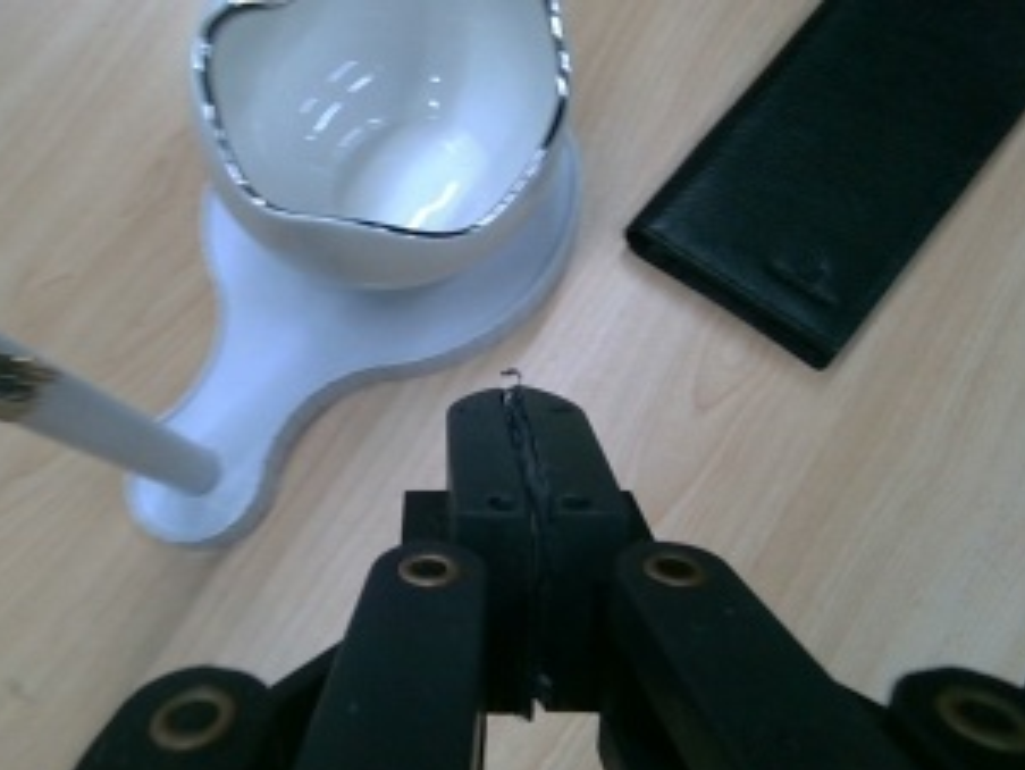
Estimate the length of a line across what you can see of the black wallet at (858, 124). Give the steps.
True span ≈ 9.1 cm
Opposite edges: (774, 59), (955, 199)
Apparent span = √((955 - 774)² + (199 - 59)²) = 229 px
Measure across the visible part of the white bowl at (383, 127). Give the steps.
True span ≈ 11.6 cm
Opposite edges: (206, 144), (560, 144)
Apparent span = 560 - 206 = 354 px
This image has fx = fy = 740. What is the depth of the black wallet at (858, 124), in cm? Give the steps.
Distance = focal length · true span / apparent span = 740 · 9.1 / 229 = 29.4 cm
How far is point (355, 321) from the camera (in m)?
0.304
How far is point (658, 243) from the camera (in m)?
0.291
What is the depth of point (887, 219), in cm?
28.2
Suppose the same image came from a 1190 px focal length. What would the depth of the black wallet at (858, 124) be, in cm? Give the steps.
Distance = focal length · true span / apparent span = 1190 · 9.1 / 229 = 47.3 cm
